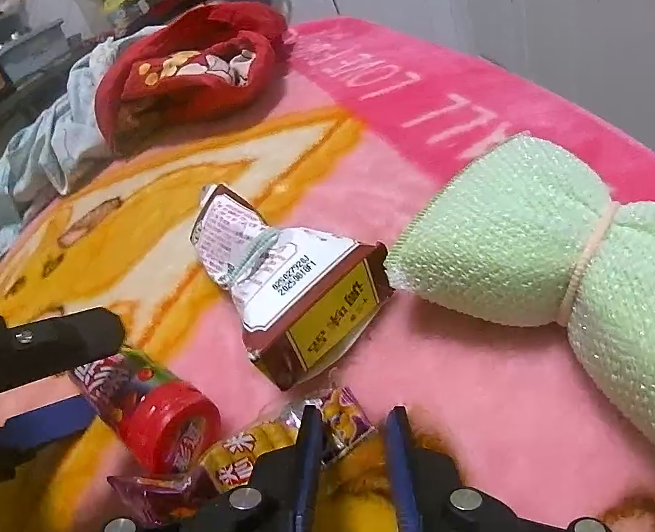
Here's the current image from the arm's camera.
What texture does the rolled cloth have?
It has a bumpy, woven-looking texture.
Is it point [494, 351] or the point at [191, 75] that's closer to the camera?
point [494, 351]
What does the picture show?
Black gripper jaws are over a colorful pink blanket holding a tied-up package, a small container, a snack wrapper, a bound light green cloth and some bunched fabric.
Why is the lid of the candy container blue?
It isn't blue; the lid is red.
